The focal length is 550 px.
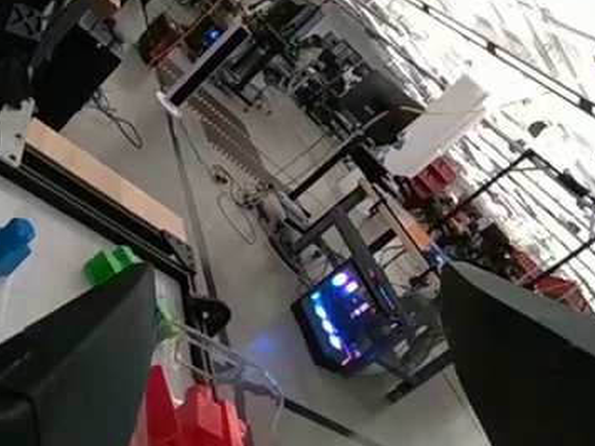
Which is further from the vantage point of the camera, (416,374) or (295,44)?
(295,44)

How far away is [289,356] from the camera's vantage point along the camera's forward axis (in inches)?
121.47

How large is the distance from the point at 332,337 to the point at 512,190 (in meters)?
1.816

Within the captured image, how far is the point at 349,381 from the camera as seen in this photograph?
3514 mm

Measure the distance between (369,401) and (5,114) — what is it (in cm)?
330.8

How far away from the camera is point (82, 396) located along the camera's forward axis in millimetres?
67

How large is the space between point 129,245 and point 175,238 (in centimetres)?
11.1

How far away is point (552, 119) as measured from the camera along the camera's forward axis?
489.1cm

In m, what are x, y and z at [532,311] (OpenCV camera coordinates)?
(0.034, 0.013, 0.084)

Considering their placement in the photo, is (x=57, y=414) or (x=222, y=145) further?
(x=222, y=145)

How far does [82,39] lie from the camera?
2.140 meters

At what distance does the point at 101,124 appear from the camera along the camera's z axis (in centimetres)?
305.2

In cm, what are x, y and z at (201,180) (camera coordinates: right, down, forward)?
(-68.4, -30.5, 380.8)

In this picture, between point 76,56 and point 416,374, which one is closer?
point 76,56

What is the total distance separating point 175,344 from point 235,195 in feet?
11.672

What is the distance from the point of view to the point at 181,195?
336.6 cm

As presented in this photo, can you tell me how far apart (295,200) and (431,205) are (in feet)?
4.370

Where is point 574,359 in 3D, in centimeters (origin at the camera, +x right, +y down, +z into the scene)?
(3.4, 1.7, 7.2)

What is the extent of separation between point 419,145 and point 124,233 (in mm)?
3634

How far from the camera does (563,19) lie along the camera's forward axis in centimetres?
453.8

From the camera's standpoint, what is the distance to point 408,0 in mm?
5147

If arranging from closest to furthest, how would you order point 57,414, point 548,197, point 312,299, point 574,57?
point 57,414 → point 312,299 → point 548,197 → point 574,57

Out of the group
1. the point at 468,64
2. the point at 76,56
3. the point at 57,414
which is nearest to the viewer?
the point at 57,414
